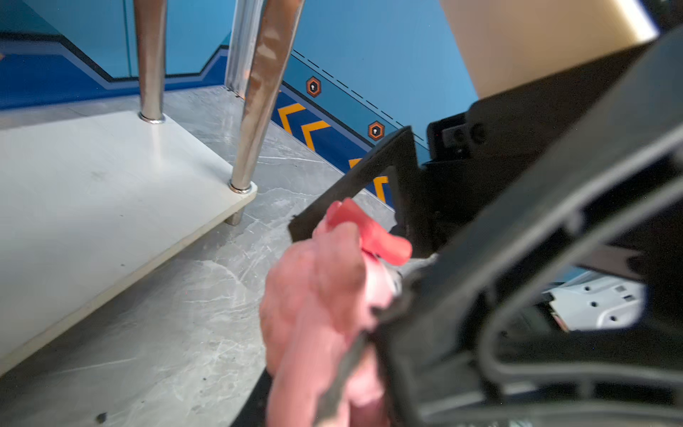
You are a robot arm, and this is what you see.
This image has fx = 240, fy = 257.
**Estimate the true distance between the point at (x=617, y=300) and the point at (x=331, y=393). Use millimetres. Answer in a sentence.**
In the real scene, the point at (x=617, y=300) and the point at (x=331, y=393) are separated by 402 mm, point to point.

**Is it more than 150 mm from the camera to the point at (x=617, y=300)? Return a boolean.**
true

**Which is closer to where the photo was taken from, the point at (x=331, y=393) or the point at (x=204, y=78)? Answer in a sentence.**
In this photo, of the point at (x=331, y=393) and the point at (x=204, y=78), the one closer to the camera is the point at (x=331, y=393).

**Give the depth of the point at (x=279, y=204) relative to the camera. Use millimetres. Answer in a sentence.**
Seen from the camera, the point at (x=279, y=204) lies at a depth of 435 mm.

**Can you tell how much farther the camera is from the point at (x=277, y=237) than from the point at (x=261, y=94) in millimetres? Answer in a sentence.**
Seen from the camera, the point at (x=277, y=237) lies further off than the point at (x=261, y=94) by about 138 mm.

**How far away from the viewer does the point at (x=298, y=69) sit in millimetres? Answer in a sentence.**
In this image, the depth of the point at (x=298, y=69) is roughly 620 mm.

